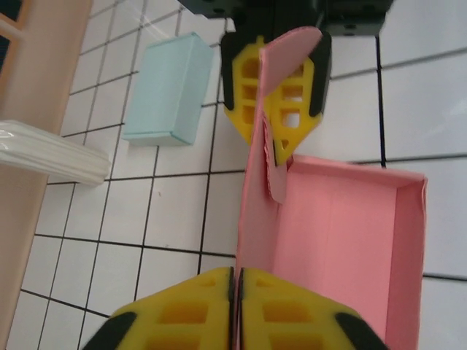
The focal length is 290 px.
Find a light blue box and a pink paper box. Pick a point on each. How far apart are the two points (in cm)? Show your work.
Light blue box: pixel (164, 109), depth ≈ 38.5 cm
Pink paper box: pixel (336, 227), depth ≈ 25.5 cm
Difference in the image plane ≈ 22.7 cm
Depth difference = 38.5 - 25.5 = 13.0 cm
Distance = sqrt(difference in the image plane^2 + depth difference^2) = sqrt(22.7^2 + 13.0^2) = 26.2 cm
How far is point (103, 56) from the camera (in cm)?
59.0
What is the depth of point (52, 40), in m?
0.632
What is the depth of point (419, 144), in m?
0.258
